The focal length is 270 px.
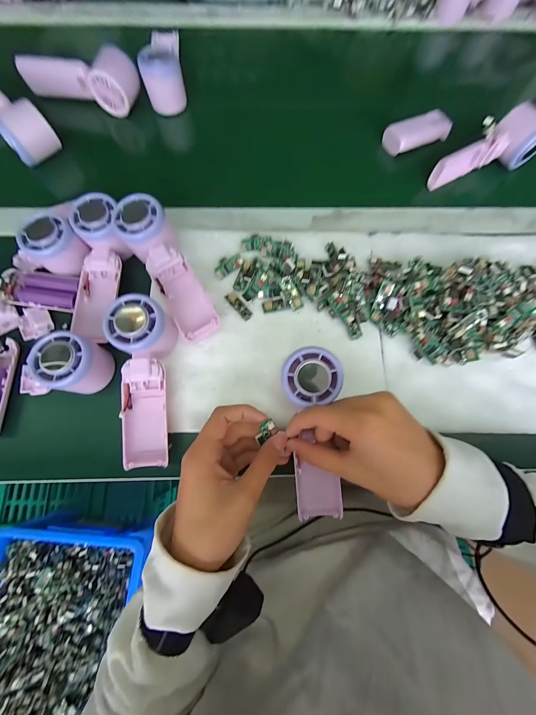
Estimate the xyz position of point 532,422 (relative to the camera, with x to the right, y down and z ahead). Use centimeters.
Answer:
(28.5, 7.1, 29.5)

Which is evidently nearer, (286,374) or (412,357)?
(286,374)

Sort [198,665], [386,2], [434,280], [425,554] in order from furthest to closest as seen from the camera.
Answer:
[386,2], [425,554], [434,280], [198,665]

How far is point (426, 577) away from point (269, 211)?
439 mm

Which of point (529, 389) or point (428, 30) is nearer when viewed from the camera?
point (529, 389)

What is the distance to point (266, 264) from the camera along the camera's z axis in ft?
1.08

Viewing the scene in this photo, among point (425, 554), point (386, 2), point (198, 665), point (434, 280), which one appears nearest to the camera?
point (198, 665)

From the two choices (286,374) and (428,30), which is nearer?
(286,374)

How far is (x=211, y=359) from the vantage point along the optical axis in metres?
0.30

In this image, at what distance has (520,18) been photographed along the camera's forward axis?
1.557ft

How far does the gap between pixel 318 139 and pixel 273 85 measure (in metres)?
0.16

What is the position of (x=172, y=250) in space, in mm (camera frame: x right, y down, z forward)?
(-104, -116, 297)

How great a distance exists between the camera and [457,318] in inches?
11.58

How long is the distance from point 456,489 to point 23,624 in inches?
25.90

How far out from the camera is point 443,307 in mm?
292

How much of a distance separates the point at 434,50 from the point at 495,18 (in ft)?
0.30

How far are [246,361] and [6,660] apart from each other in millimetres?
605

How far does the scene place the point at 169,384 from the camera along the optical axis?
0.29m

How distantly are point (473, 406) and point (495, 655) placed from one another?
0.669ft

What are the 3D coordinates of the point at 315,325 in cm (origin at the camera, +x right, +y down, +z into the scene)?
(5.6, -3.8, 32.0)

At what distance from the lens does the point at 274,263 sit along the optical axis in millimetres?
325

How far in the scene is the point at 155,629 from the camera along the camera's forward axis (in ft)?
0.66

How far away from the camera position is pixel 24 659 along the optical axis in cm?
42.1
